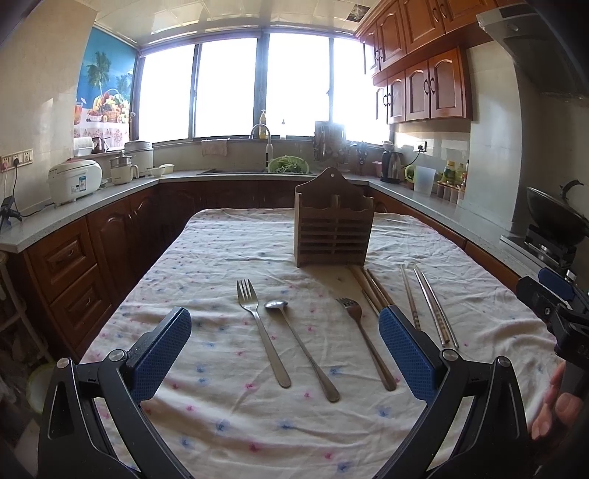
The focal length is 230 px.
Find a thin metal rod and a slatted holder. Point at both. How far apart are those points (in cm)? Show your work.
Thin metal rod: pixel (448, 326), depth ≈ 26.0 cm
Slatted holder: pixel (334, 217), depth ≈ 40.2 cm
Offset in the image plane ≈ 23.5 cm
Depth offset = 40.2 - 26.0 = 14.2 cm
Total distance = √(offset in the image plane² + depth offset²) = √(23.5² + 14.2²) = 27.5 cm
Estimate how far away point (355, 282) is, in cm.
38.8
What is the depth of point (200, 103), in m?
1.811
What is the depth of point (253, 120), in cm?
188.6
